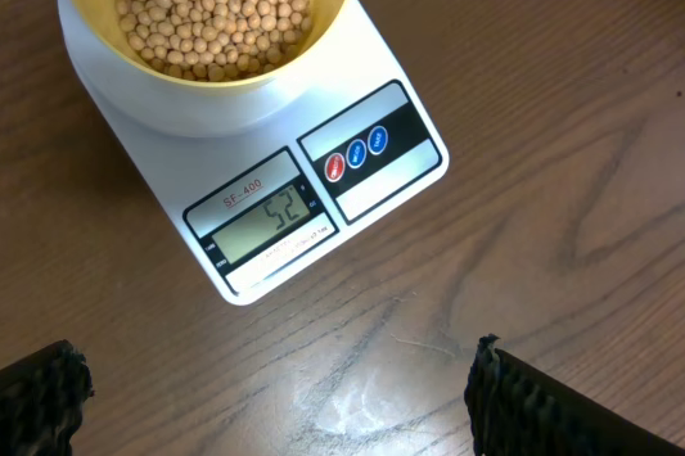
Query: Guess how far the white scale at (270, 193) is from the lens. Answer in inches.
Result: 8.8 in
Query: how far do I still have to push forward to be even with the pale yellow bowl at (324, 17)
Answer in inches.
Result: 5.1 in
Query: The pale yellow bowl — how much sideways and how much up or down to line up, in inches?
Result: Right 0.8 in, up 2.9 in
Query: How far do I shift left or right to line up with the white scale, in inches?
Result: Left 0.2 in
